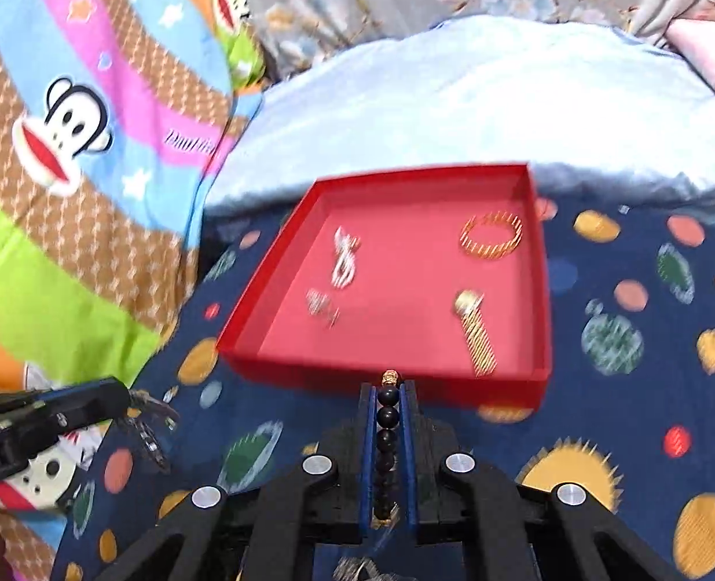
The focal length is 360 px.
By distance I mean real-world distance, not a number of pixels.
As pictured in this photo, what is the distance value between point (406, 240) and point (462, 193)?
82mm

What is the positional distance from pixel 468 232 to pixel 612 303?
0.510 ft

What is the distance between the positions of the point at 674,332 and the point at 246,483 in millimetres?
352

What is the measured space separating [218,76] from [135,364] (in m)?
0.642

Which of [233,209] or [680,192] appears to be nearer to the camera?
[680,192]

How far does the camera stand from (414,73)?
2.199 feet

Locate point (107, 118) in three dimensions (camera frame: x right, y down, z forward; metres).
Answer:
(-0.446, -0.305, 0.465)

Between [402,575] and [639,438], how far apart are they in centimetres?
17.3

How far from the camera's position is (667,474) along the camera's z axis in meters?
0.138

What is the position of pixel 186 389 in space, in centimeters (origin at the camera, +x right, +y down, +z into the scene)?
(-17.0, 9.5, 31.6)

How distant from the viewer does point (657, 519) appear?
0.404ft

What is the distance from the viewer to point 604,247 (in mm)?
275

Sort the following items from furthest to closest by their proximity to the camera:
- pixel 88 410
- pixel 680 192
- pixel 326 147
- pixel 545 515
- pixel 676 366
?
1. pixel 326 147
2. pixel 680 192
3. pixel 676 366
4. pixel 88 410
5. pixel 545 515

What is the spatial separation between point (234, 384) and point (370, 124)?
1.367 feet

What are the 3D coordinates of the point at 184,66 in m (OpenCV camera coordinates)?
(-0.393, -0.495, 0.615)

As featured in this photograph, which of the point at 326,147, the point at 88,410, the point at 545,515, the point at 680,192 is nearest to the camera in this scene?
the point at 545,515

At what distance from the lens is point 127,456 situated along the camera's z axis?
0.916 feet

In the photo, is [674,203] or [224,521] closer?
[224,521]

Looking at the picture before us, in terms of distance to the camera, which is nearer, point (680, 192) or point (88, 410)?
point (88, 410)

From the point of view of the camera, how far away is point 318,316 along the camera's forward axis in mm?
324

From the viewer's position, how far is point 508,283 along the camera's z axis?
28.3cm

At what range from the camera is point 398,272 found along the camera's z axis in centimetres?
33.1

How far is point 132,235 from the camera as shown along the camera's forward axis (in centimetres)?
46.9
